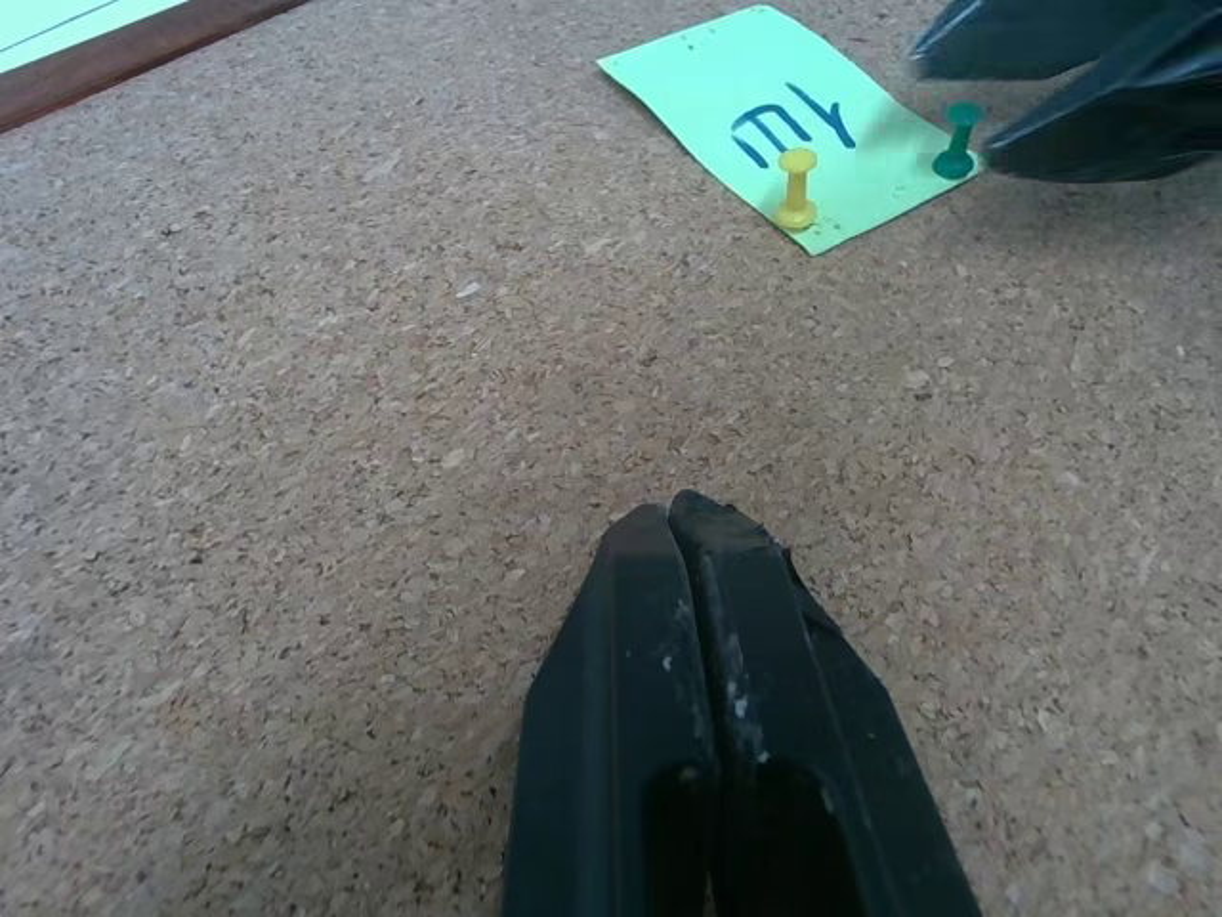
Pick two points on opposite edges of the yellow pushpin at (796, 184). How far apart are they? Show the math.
Real size ~ 1.5 cm
Endpoints: (796, 148), (796, 230)
Apparent size = 230 - 148 = 82 px
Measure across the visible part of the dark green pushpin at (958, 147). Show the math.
Real size ~ 1.6 cm
Endpoints: (950, 178), (970, 104)
Apparent size = sqrt((970 - 950)**2 + (178 - 104)**2) = 77 px
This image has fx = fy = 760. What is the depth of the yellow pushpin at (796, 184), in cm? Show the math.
Depth = focal length * real size / apparent size = 760 * 1.5 / 82 = 13.9 cm
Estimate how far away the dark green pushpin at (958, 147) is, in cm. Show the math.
Depth = focal length * real size / apparent size = 760 * 1.6 / 77 = 15.8 cm
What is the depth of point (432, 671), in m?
0.10
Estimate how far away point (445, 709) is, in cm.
9.3
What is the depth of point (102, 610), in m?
0.10
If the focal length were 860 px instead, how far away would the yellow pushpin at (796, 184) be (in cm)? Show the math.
Depth = focal length * real size / apparent size = 860 * 1.5 / 82 = 15.7 cm
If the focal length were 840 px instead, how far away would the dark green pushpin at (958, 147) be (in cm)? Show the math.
Depth = focal length * real size / apparent size = 840 * 1.6 / 77 = 17.5 cm
